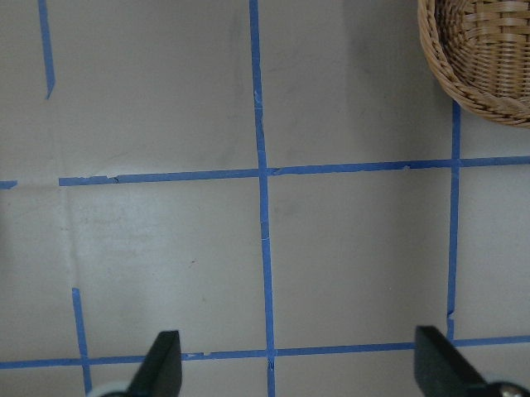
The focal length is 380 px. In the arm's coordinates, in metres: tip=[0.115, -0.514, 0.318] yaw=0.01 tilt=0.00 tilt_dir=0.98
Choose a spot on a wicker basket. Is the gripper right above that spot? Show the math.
Wicker basket: pixel (475, 40)
Going straight down, the gripper lands at: (276, 222)
Offset right in the picture ≈ 0.231 m
Offset up in the picture ≈ 0.210 m
Picture right, in the arm's axes = (cos(yaw), sin(yaw)) = (cos(0.01), sin(0.01)) = (1.000, 0.010)
Picture up, in the arm's axes = (-sin(yaw), cos(yaw)) = (-0.010, 1.000)
Move = offset right * picture right + offset up * picture up = 0.231 * (1.000, 0.010) + 0.210 * (-0.010, 1.000) = (0.229, 0.212) m
New position = tip + move = (0.115, -0.514) + (0.229, 0.212) = (0.344, -0.302) m
Distance to move = sqrt(0.229^2 + 0.212^2) = 0.312 m
Lined up (within 0.02 m)? 0.312 >= 0.02, so no
